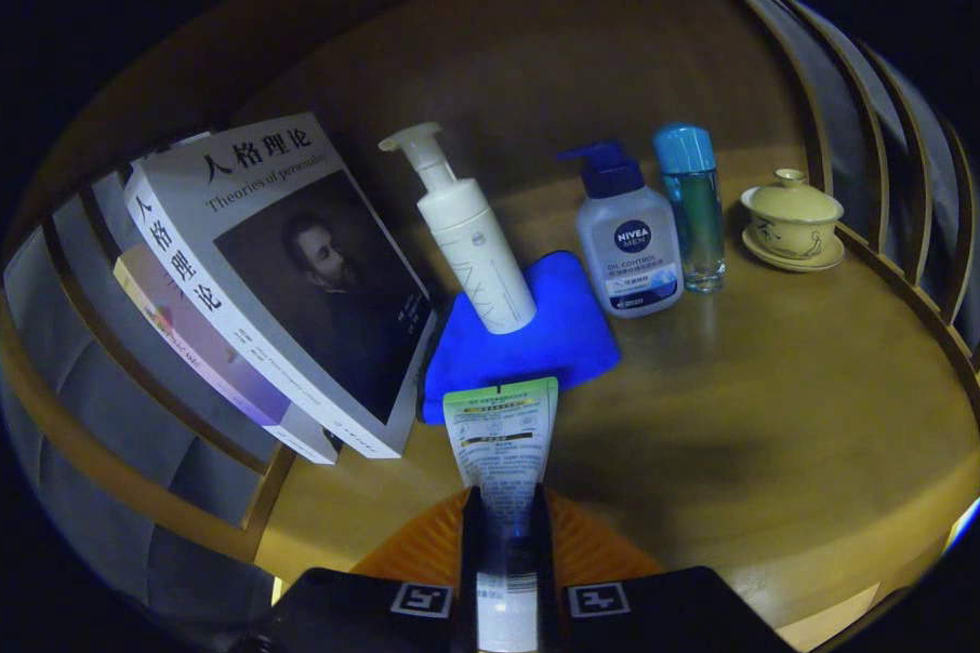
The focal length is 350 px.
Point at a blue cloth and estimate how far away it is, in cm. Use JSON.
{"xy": [560, 337], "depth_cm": 22.0}
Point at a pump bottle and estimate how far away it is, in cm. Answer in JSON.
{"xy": [468, 235], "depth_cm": 20.6}
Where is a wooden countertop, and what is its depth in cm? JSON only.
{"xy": [786, 414], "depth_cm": 14.5}
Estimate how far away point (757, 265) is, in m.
0.234
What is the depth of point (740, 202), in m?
0.251
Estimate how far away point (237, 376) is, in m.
0.177
